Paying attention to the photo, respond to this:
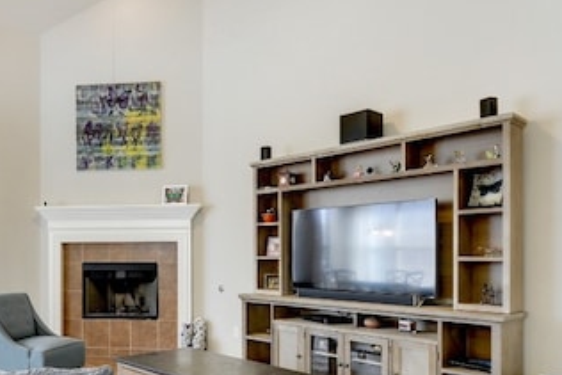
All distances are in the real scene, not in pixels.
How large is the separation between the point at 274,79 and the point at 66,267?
116 inches

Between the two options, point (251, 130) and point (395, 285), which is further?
point (251, 130)

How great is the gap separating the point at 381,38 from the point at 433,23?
1.33 ft

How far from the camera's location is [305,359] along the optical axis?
4234 millimetres

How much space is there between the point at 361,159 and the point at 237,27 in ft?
6.76

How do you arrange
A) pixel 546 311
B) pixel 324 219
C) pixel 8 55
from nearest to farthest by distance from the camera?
pixel 546 311
pixel 324 219
pixel 8 55

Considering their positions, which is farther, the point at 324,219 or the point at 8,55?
the point at 8,55

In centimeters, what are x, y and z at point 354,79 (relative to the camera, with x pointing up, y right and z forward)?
(90, 57, 478)

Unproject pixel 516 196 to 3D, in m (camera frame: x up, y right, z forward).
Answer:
(-0.09, 1.46, 3.77)

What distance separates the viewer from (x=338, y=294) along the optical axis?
4.33m

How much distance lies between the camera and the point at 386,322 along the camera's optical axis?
420 cm

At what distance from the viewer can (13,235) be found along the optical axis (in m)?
5.16

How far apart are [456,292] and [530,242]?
56 cm

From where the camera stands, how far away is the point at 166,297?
17.5 feet

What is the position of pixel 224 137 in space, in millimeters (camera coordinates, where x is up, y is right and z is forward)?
(508, -618, 5495)

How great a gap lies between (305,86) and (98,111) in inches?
88.5

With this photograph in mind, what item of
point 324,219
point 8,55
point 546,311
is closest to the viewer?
point 546,311

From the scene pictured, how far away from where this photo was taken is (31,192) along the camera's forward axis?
5392 millimetres

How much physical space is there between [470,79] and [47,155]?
4.17 meters

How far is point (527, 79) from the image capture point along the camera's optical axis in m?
3.97

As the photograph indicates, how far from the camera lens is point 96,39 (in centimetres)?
571

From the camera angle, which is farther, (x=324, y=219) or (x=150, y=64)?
(x=150, y=64)

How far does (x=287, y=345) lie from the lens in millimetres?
4375
